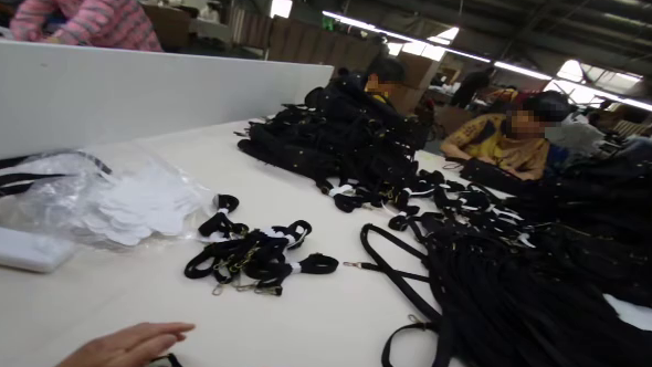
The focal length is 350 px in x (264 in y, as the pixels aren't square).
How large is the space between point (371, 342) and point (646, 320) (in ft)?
2.291

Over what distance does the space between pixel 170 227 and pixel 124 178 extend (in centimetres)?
17.7

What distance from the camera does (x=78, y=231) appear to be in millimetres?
558

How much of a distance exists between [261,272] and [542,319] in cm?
48.1

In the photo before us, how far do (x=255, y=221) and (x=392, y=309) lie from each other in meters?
0.351

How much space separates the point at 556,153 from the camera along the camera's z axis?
668.0 cm

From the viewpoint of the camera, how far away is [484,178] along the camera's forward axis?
156.0cm

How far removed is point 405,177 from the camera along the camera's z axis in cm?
116.2

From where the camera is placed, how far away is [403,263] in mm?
730

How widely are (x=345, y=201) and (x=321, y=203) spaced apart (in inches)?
3.26

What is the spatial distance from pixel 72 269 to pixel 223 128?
92.9 centimetres

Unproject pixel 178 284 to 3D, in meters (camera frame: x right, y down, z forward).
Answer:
(-0.235, 0.215, 0.542)

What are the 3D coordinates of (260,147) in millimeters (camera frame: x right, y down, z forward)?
(-197, -143, 1109)

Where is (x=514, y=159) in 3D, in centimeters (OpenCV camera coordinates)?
(94.3, -15.4, 180.5)

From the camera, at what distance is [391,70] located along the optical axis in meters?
1.832

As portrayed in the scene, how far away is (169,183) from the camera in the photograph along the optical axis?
73.1 centimetres

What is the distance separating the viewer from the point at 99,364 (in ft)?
0.985

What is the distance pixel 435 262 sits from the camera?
72.9cm
